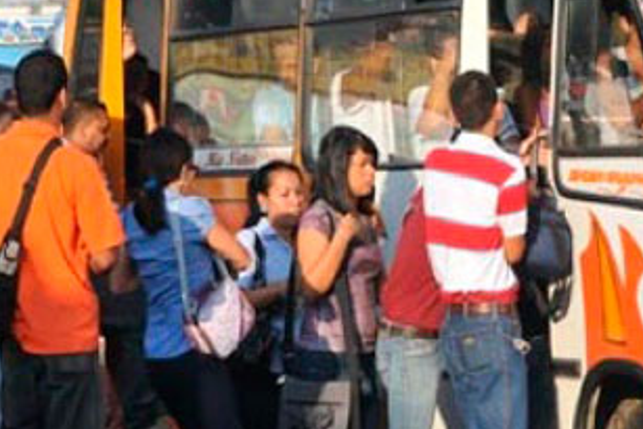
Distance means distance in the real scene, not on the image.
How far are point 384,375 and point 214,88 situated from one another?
3.65m

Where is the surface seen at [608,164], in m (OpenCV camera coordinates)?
(1.01, -0.18, 11.11)

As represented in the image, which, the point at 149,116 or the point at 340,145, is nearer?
the point at 340,145

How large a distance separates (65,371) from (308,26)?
3.92 meters

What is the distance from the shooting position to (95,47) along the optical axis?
53.4ft

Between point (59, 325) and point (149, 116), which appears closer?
point (59, 325)

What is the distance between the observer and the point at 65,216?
1012 cm

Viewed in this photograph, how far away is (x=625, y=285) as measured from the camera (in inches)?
430

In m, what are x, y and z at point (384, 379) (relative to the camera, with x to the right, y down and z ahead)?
(0.23, 0.59, 11.30)

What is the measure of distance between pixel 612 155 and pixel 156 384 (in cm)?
180

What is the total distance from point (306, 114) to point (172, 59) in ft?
5.27

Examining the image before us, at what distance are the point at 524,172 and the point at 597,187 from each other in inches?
13.4

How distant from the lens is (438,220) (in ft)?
35.8

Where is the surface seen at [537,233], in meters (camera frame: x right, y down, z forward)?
(0.77, 0.07, 11.21)

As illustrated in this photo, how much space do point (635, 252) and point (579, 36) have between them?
991mm

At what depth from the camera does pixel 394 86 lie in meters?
13.0

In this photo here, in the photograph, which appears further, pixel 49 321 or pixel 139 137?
pixel 139 137

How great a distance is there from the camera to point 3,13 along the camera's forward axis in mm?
29949

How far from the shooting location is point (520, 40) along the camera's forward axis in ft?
40.3

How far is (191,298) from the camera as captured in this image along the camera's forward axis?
1083 centimetres

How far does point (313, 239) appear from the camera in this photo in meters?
11.3

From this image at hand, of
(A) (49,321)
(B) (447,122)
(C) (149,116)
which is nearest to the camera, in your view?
(A) (49,321)

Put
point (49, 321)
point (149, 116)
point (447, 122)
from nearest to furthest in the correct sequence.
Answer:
point (49, 321)
point (447, 122)
point (149, 116)
